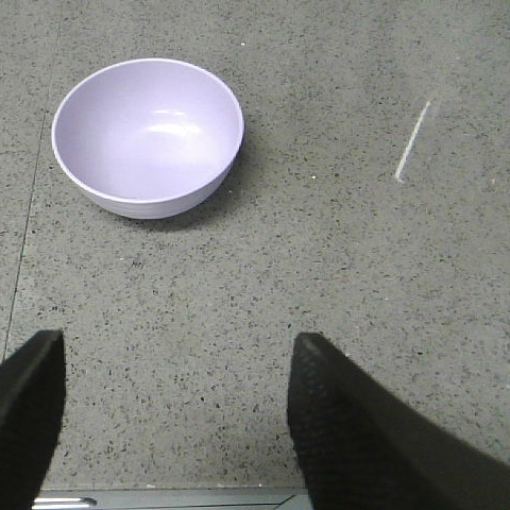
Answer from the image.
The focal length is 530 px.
[INFO] the bowl L/R: Left.
[INFO] the bowl distance along gripper axis: 31.9 cm.
